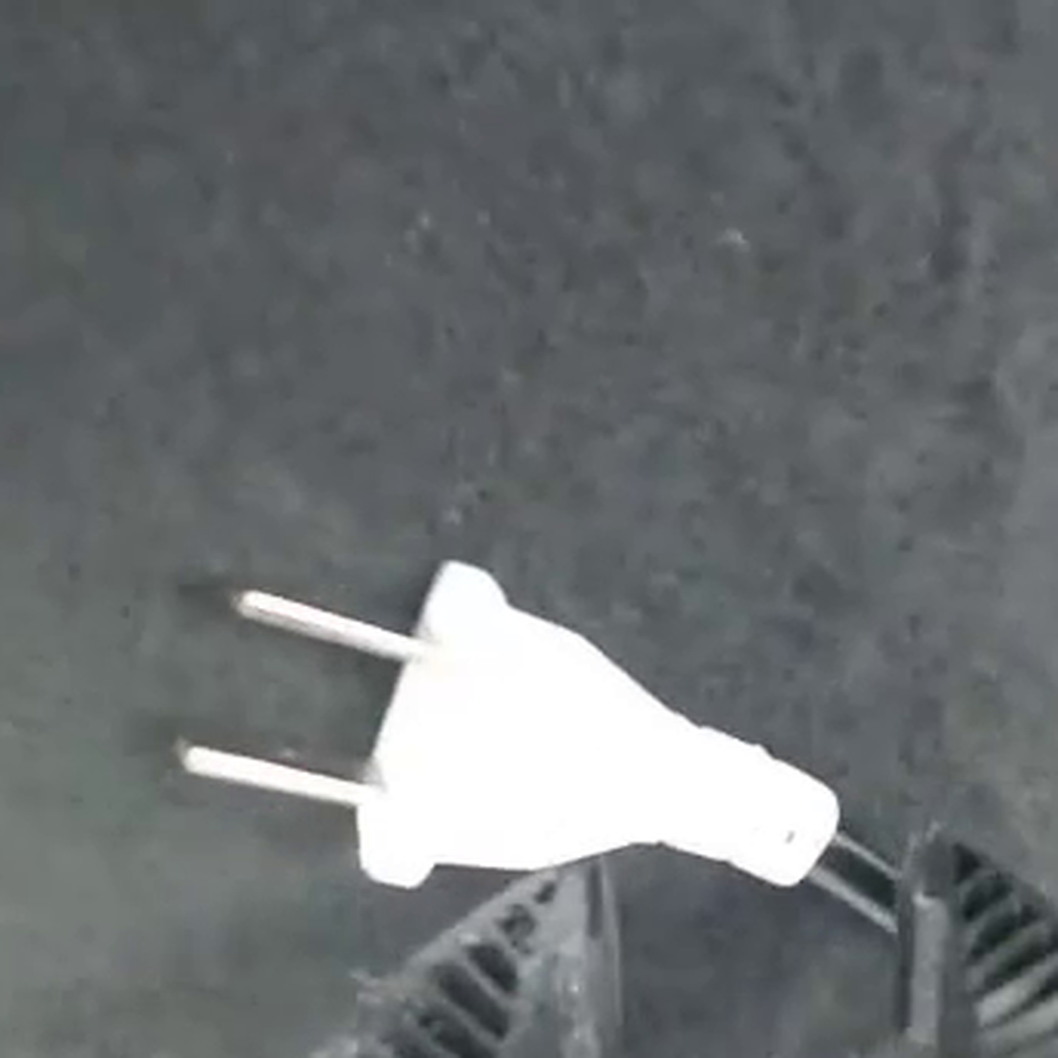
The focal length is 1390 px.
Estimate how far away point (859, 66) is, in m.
0.101
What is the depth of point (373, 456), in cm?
10.6
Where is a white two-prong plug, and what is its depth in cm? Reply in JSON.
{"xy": [536, 764], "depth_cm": 11.9}
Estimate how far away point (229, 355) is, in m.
0.101
